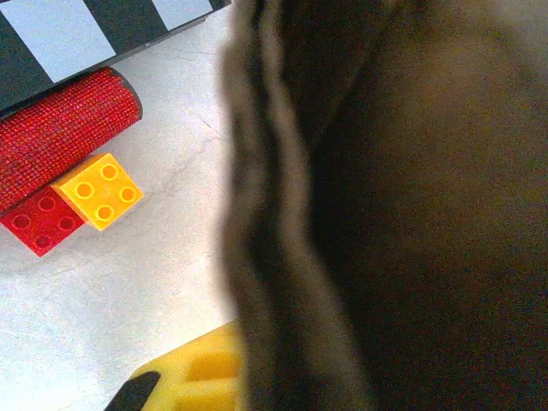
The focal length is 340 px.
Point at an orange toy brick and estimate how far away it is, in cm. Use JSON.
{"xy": [98, 188], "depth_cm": 18.3}
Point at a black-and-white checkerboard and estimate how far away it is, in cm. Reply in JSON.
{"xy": [52, 38], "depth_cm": 17.8}
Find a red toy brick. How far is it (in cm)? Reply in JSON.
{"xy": [43, 220], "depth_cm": 20.0}
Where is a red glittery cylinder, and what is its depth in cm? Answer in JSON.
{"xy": [54, 133], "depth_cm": 18.4}
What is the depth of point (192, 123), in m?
0.278
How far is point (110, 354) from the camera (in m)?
0.252
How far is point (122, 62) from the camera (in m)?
0.239
